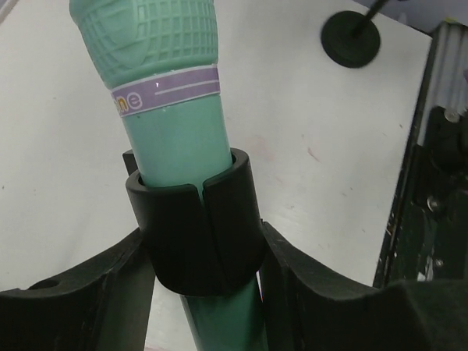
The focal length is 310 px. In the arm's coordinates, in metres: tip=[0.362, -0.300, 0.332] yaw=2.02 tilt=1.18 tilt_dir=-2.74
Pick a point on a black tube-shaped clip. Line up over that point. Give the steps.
Black tube-shaped clip: at (207, 249)
Spot straight below the gripper: (208, 229)
Offset right in the image ~ -0.003 m
Offset up in the image ~ -0.014 m
Image right, in the arm's axes = (cos(yaw), sin(yaw)) = (cos(2.02), sin(2.02)) = (-0.434, 0.901)
Image up, in the arm's axes = (-sin(yaw), cos(yaw)) = (-0.901, -0.434)
Move = offset right * image right + offset up * image up = -0.003 * (-0.434, 0.901) + (-0.014) * (-0.901, -0.434) = (0.014, 0.003) m
Goal = tip + move = (0.362, -0.300) + (0.014, 0.003) = (0.376, -0.297) m
Distance to move = sqrt(0.014**2 + 0.003**2) = 0.014 m
Already lined up (within 0.02 m)? 0.014 < 0.02, so yes
